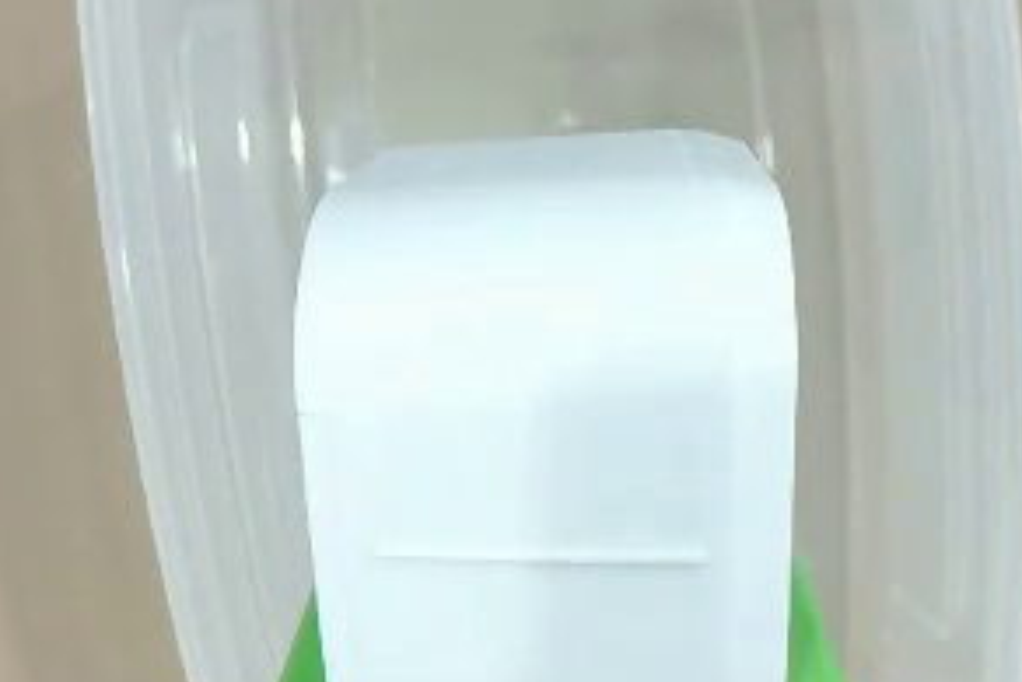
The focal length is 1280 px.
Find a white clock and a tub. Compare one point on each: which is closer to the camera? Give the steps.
White clock: pixel (551, 498), depth ≈ 10.7 cm
Tub: pixel (183, 40), depth ≈ 31.6 cm
Compare the depths: 10.7 < 31.6
Answer: white clock
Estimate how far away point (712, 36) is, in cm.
37.3
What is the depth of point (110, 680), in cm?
42.2
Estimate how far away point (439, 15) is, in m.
0.376
